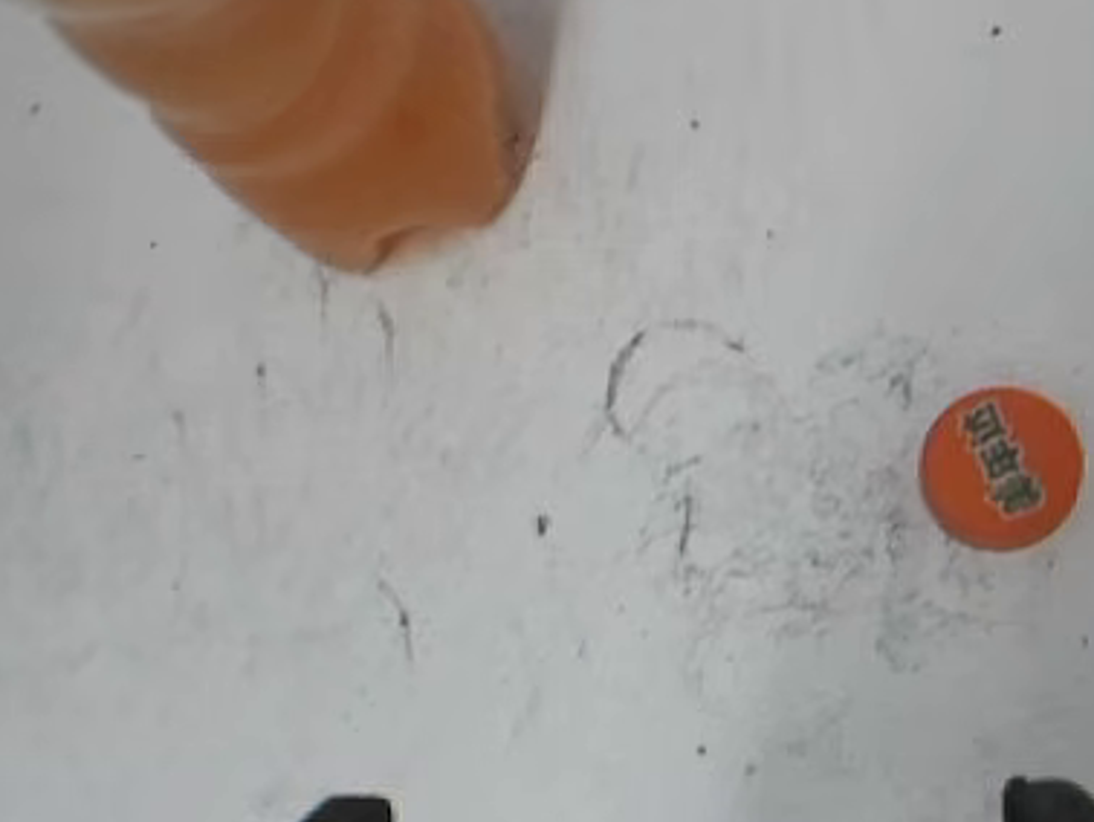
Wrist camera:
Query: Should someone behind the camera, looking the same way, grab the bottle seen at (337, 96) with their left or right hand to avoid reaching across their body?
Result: Left
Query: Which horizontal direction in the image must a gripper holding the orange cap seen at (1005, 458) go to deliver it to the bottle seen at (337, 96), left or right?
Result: Left
